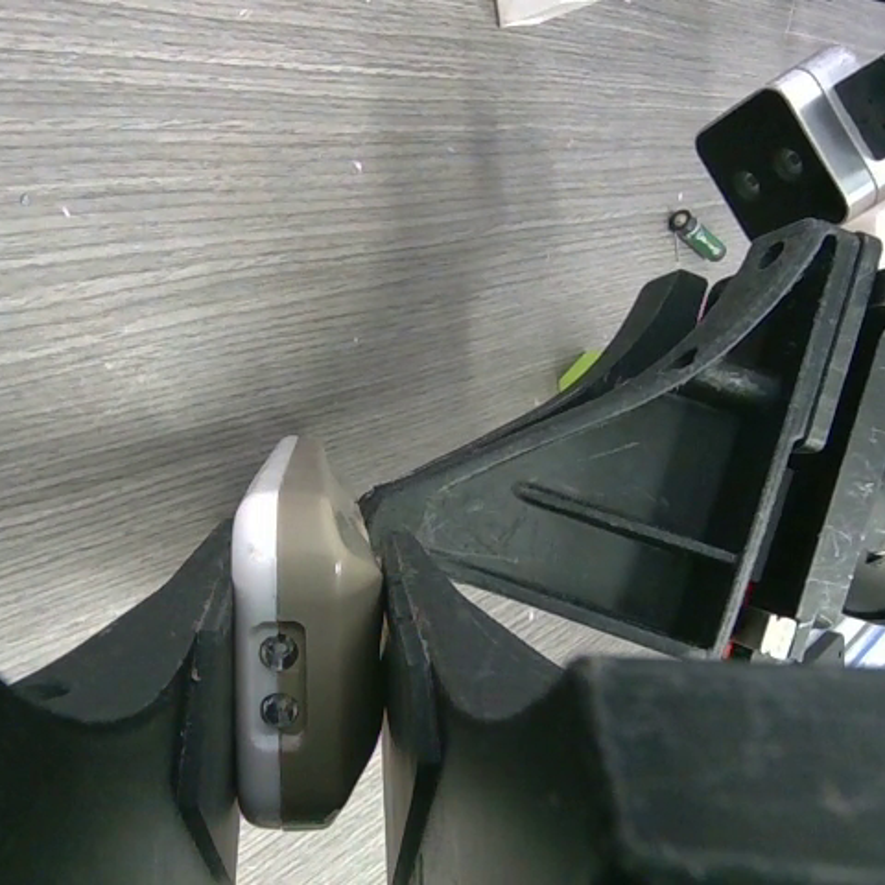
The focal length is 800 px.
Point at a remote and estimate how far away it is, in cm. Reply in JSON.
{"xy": [303, 611], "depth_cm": 10.5}
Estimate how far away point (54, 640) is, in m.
0.19
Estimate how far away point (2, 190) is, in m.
0.18
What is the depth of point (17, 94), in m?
0.18
